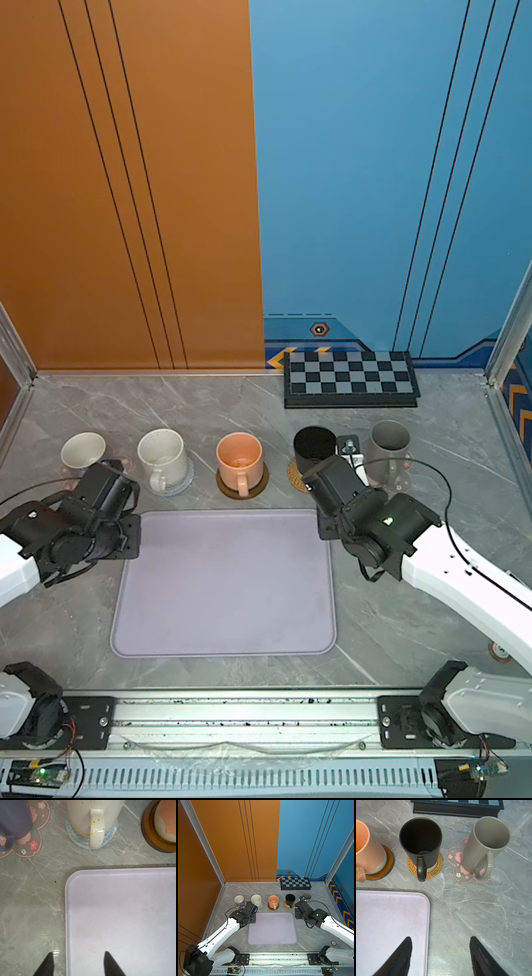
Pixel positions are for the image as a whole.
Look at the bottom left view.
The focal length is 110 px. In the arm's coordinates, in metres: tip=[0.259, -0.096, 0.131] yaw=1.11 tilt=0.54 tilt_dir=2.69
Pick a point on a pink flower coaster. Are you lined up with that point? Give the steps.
Pink flower coaster: at (27, 846)
Spot straight below the gripper: (78, 929)
Error right in the picture ≈ -0.101 m
Error up in the picture ≈ 0.155 m
Picture right, in the arm's axes = (cos(yaw), sin(yaw)) = (cos(1.11), sin(1.11)) = (0.445, 0.896)
Picture up, in the arm's axes = (-sin(yaw), cos(yaw)) = (-0.896, 0.445)
Move = error right * picture right + error up * picture up = -0.101 * (0.445, 0.896) + 0.155 * (-0.896, 0.445) = (-0.184, -0.022) m
Goal = tip + move = (0.259, -0.096) + (-0.184, -0.022) = (0.075, -0.118) m
Length of the move = sqrt((-0.184)^2 + (-0.022)^2) = 0.185 m
Lined up (within 0.02 m)? 0.185 >= 0.02, so no
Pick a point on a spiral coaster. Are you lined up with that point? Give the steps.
Spiral coaster: at (110, 835)
Spot straight below the gripper: (78, 929)
Error right in the picture ≈ 0.066 m
Error up in the picture ≈ 0.172 m
Picture right, in the arm's axes = (cos(yaw), sin(yaw)) = (cos(1.11), sin(1.11)) = (0.445, 0.896)
Picture up, in the arm's axes = (-sin(yaw), cos(yaw)) = (-0.896, 0.445)
Move = error right * picture right + error up * picture up = 0.066 * (0.445, 0.896) + 0.172 * (-0.896, 0.445) = (-0.125, 0.136) m
Goal = tip + move = (0.259, -0.096) + (-0.125, 0.136) = (0.134, 0.040) m
Length of the move = sqrt((-0.125)^2 + 0.136^2) = 0.185 m
Lined up (within 0.02 m)? 0.185 >= 0.02, so no
